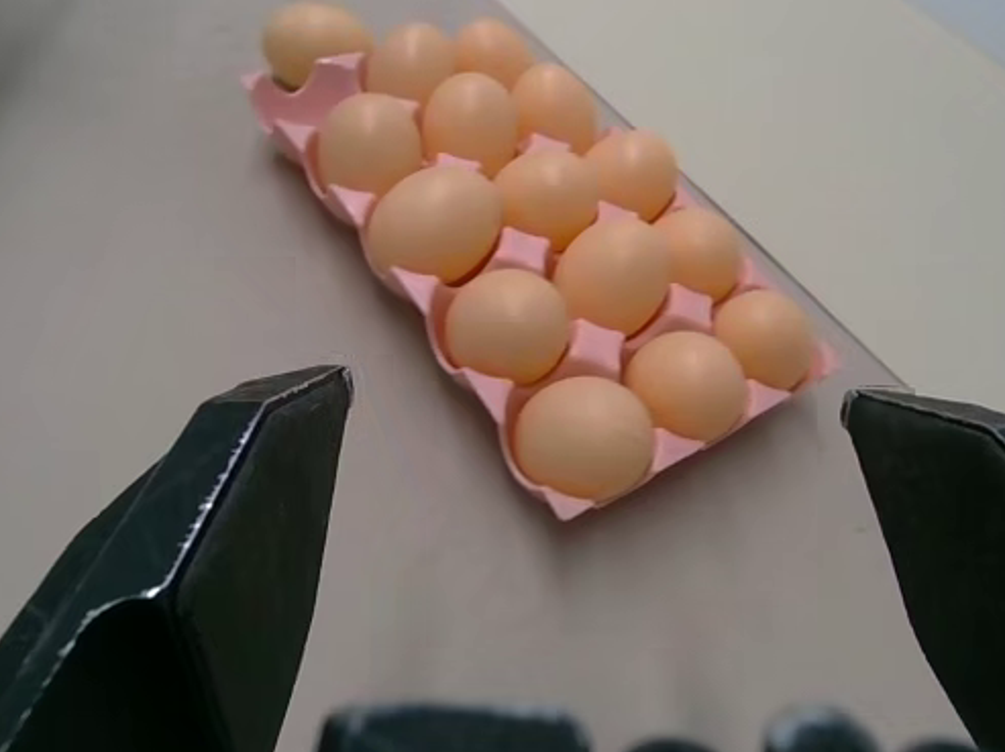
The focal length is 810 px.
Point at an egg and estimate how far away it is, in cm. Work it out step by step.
Location: (582, 441)
Opposite edges: (518, 414), (651, 458)
Apparent size = √((651 − 518)² + (458 − 414)²) = 140 px
Real size ≈ 4.2 cm
Depth = focal length × real size / apparent size = 810 × 4.2 / 140 = 24.3 cm
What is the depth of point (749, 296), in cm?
29.3
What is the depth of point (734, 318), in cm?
28.6
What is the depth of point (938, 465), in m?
0.082
